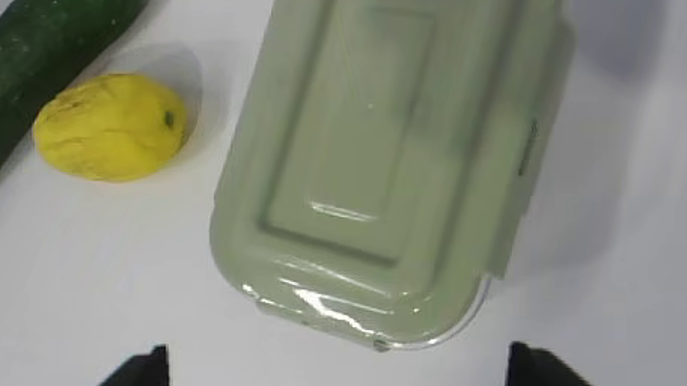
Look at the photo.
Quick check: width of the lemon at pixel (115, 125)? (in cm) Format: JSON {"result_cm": 4.6}
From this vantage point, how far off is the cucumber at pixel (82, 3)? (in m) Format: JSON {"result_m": 0.341}
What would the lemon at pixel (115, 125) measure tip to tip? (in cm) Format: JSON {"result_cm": 6.6}
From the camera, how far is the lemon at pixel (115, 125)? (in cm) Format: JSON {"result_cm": 31.2}
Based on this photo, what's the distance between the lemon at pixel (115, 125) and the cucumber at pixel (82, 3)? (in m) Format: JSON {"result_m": 0.071}
